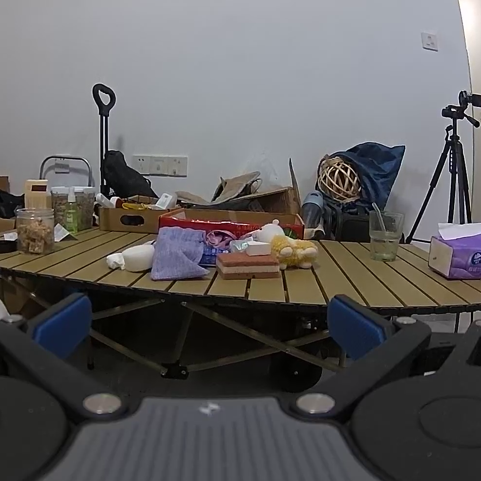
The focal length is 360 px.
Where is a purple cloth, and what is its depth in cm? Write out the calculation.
Location: (178, 252)
Edge pixels: (154, 253), (202, 253)
Size in pixels = 202 - 154 = 48 px
Actual size ≈ 8.5 cm
Depth = focal length · actual size / size in pixels = 360 · 8.5 / 48 = 63.8 cm
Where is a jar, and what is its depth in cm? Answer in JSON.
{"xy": [34, 225], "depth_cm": 68.3}
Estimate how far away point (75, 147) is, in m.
1.659
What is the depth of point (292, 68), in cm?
150.1
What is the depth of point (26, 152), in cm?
169.3
